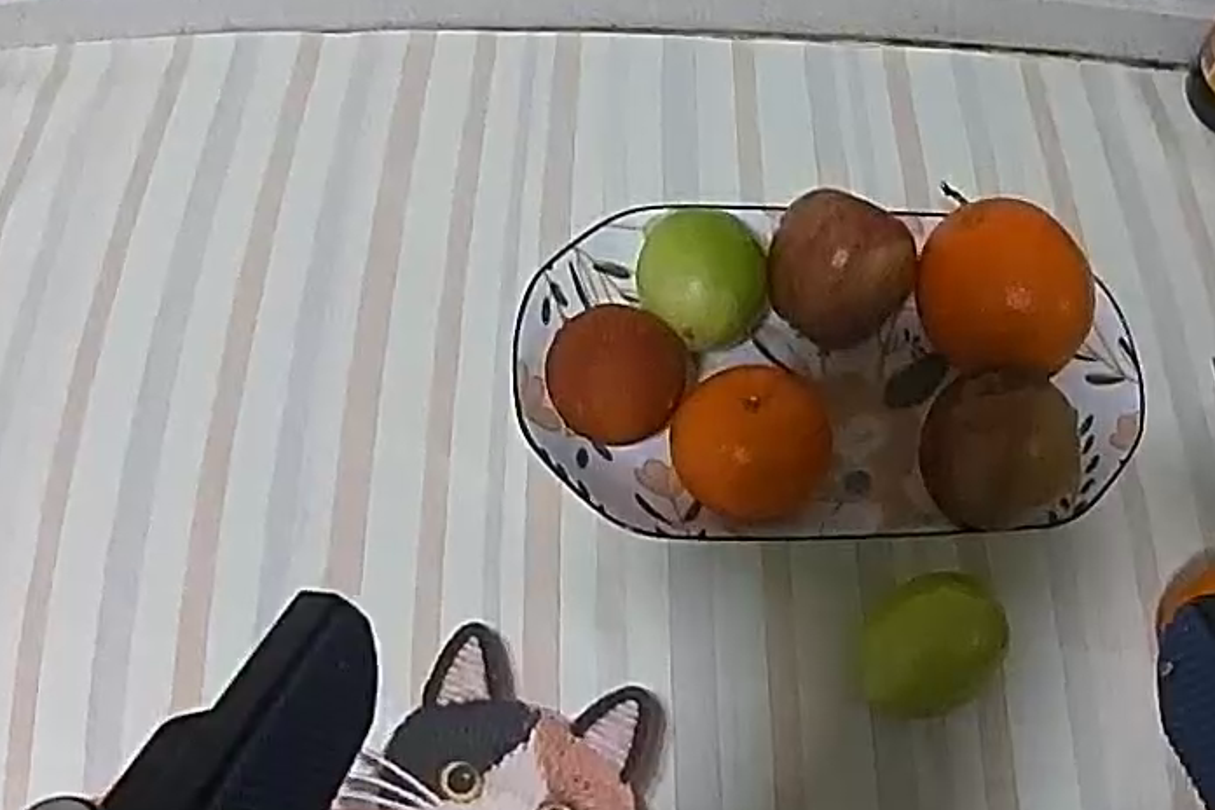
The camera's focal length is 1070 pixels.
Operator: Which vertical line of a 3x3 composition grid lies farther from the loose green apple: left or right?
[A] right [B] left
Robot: [B] left
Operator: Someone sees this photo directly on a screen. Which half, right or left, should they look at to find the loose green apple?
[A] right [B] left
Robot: [A] right
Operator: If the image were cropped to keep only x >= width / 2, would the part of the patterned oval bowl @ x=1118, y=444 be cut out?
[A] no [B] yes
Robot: [A] no
